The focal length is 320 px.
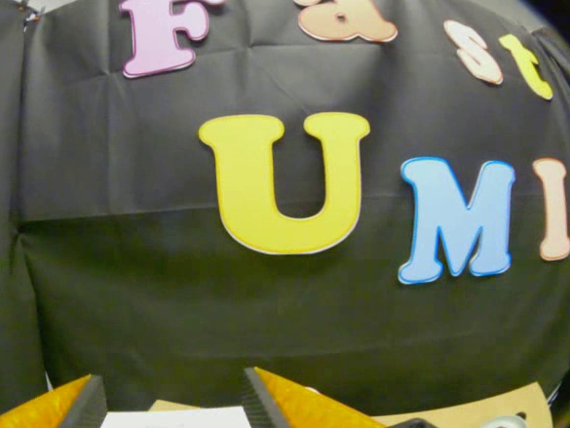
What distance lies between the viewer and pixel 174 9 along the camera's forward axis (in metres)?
0.67

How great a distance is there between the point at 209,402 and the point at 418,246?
2.327 ft

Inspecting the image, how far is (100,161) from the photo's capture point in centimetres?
66.0

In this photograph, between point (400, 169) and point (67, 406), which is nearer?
point (67, 406)

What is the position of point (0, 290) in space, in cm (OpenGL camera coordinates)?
(-71.5, -22.1, -52.7)

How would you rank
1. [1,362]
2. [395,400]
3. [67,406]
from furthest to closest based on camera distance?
1. [395,400]
2. [1,362]
3. [67,406]

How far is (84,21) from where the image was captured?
2.127ft

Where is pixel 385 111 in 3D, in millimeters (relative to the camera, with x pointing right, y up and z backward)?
(258, 268, -685)

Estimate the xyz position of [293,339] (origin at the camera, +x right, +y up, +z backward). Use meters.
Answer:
(0.040, -0.337, -0.703)

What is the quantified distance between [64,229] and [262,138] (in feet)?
1.84

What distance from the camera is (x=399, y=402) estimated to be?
0.76m

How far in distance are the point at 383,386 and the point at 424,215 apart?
52.7cm

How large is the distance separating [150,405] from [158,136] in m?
0.85

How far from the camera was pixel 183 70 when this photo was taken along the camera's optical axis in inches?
26.49

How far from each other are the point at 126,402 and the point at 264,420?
897 mm

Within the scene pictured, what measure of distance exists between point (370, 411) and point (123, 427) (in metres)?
0.85

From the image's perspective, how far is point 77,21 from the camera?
64.5cm

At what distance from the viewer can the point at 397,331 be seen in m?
0.73

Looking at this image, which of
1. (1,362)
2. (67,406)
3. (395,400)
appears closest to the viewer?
(67,406)

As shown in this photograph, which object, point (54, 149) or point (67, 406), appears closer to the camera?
point (67, 406)

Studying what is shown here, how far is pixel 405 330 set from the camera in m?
0.73

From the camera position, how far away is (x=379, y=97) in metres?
0.68

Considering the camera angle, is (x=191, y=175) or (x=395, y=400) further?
(x=395, y=400)
